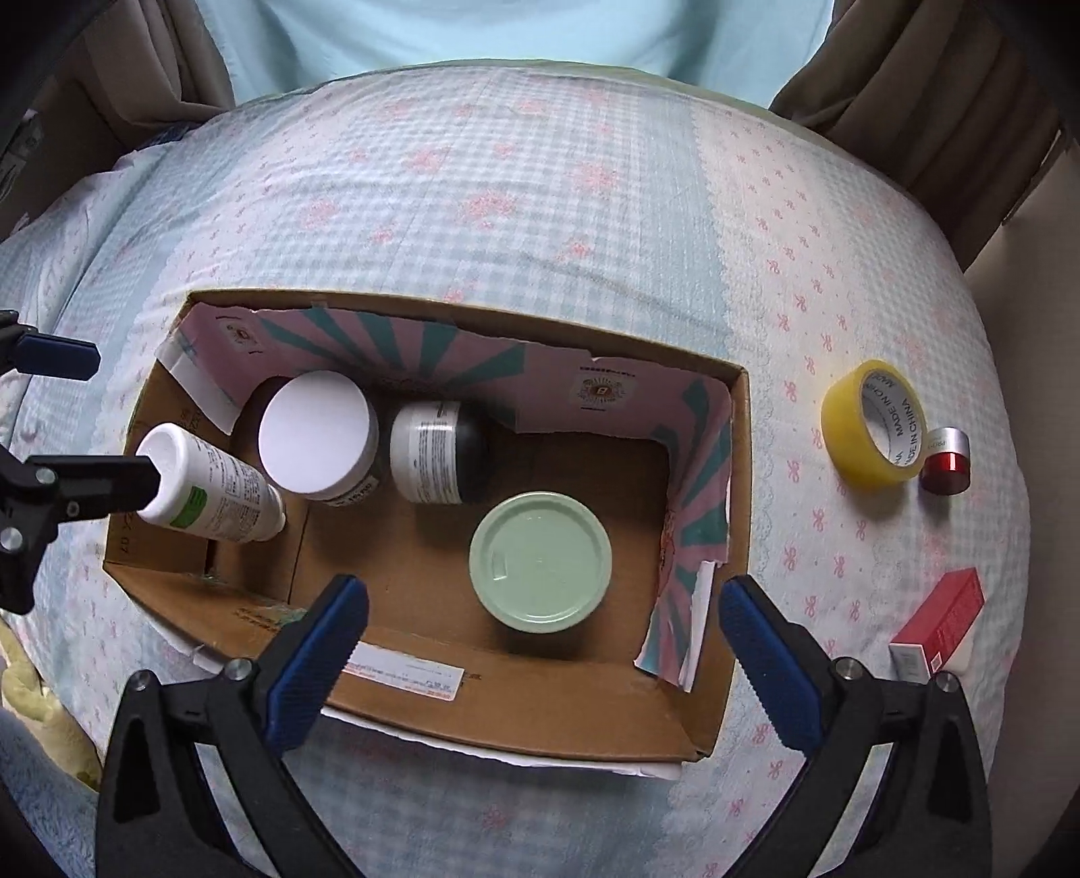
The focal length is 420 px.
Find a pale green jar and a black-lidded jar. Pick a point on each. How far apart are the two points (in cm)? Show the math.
Pale green jar: pixel (540, 561), depth ~ 19.9 cm
Black-lidded jar: pixel (438, 453), depth ~ 20.0 cm
Difference in the image plane ~ 7.3 cm
Depth difference = 20.0 - 19.9 = 0.1 cm
Total distance = sqrt(difference in the image plane**2 + depth difference**2) = sqrt(7.3**2 + 0.1**2) = 7.3 cm
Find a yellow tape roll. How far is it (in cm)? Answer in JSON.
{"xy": [873, 421], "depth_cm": 26.8}
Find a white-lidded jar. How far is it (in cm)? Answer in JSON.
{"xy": [318, 432], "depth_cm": 19.6}
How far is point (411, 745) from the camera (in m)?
0.201
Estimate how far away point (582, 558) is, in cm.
19.9
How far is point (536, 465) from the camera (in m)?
0.248
